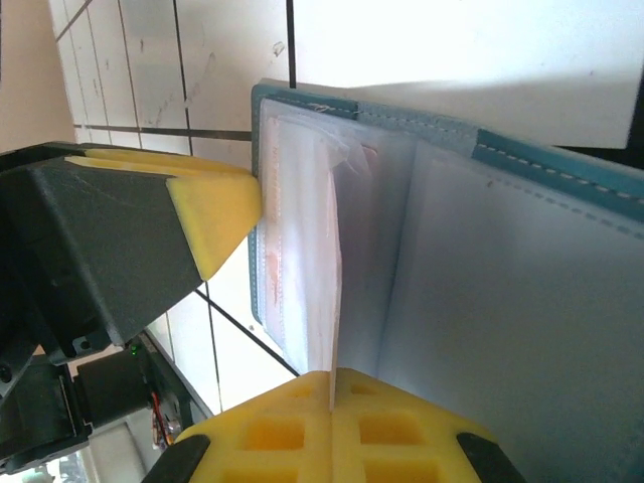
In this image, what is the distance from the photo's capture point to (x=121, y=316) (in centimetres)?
12.4

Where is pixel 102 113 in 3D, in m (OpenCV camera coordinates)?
(-0.206, -0.124, 0.370)

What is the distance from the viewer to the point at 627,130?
0.066 m

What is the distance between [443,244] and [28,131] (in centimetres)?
64.0

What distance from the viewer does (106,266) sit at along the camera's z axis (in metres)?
0.119

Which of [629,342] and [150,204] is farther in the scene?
[150,204]

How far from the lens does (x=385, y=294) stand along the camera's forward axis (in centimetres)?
11.8

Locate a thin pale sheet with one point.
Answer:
[334,300]

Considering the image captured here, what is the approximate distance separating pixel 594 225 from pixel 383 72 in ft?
0.203

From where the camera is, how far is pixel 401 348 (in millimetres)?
117

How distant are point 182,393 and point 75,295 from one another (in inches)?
9.45

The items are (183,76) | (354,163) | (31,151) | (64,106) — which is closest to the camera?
(354,163)

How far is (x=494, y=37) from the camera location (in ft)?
0.260

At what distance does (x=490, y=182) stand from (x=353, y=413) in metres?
0.054

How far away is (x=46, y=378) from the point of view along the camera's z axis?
33.6cm

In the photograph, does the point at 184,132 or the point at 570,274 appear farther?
the point at 184,132

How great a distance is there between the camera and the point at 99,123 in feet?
1.285

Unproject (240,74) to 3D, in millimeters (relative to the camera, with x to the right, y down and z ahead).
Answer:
(-32, -69, 159)
